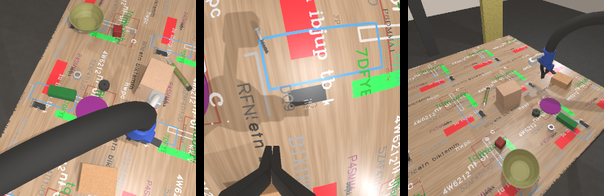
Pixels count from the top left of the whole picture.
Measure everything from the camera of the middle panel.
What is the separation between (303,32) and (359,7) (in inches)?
3.15

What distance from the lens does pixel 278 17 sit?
15.4 cm

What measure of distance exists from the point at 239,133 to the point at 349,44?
6.79 inches

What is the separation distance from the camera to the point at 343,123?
0.198 meters

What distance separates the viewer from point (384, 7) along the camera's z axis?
0.166 m

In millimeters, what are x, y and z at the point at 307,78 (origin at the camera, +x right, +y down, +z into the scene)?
(7, -22, 176)

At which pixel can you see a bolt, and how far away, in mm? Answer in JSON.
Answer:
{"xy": [261, 39], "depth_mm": 153}

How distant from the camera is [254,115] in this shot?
0.180m

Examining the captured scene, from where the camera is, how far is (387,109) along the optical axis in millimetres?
204

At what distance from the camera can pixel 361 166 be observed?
226 mm

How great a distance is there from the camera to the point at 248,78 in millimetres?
167

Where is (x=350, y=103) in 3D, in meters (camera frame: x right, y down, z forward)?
(0.061, 0.007, 0.192)

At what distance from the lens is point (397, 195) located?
11.04 inches

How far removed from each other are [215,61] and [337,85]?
0.475 feet
